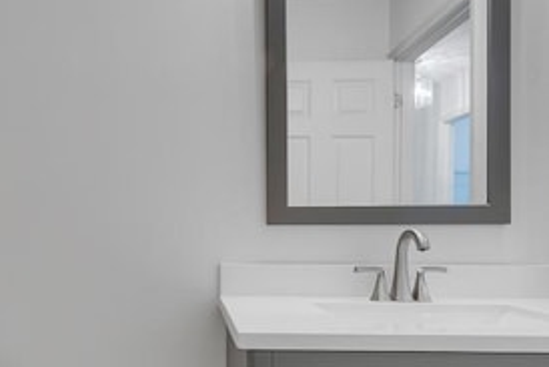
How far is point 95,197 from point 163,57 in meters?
0.43

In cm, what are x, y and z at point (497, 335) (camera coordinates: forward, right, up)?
(104, 37, -27)

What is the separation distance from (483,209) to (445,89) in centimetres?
34

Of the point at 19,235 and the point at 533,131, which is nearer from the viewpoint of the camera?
the point at 19,235

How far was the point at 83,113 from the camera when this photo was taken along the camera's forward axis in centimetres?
150

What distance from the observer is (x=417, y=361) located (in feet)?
3.38

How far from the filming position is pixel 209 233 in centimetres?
152

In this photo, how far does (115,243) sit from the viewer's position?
4.83ft

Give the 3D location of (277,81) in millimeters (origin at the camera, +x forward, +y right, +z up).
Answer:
(1567, -8, 266)

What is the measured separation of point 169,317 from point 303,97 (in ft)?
2.29

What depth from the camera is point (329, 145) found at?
62.7 inches

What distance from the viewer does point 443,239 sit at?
1634mm

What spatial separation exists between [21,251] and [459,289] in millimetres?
1192

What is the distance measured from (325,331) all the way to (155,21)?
0.99 meters

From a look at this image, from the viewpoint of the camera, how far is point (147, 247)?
149 cm

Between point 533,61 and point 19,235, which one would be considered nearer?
point 19,235

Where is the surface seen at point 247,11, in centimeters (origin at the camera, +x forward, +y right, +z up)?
(160, -9, 46)

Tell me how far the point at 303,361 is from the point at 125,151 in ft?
2.61

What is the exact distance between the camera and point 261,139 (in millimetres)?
1573

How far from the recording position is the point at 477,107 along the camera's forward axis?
5.52 ft
